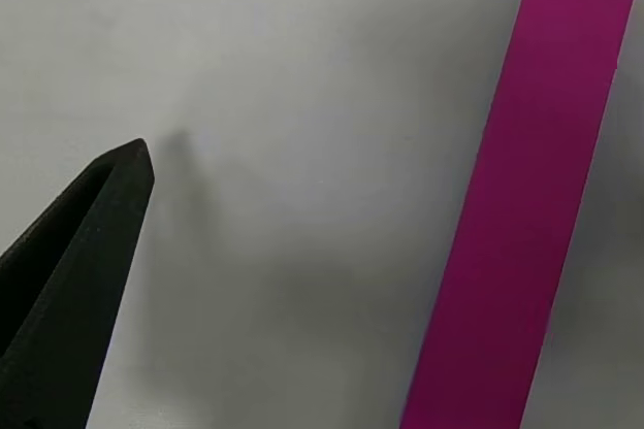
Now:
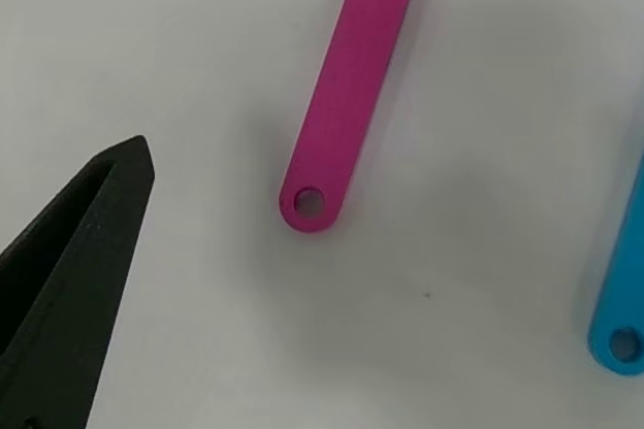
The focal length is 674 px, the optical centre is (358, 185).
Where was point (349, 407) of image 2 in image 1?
out of view
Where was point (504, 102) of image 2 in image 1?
out of view
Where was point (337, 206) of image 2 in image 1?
out of view
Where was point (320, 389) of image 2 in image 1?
out of view
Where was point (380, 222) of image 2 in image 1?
out of view
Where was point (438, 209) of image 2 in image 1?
out of view
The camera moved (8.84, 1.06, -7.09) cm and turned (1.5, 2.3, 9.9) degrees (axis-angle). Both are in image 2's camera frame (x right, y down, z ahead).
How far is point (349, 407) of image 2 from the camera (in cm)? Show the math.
Same point in image 1: out of view, so can't triangulate
Depth by eye ≈ 19.0 cm
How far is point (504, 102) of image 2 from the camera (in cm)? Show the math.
Same point in image 1: out of view, so can't triangulate
Depth by eye ≈ 20.2 cm
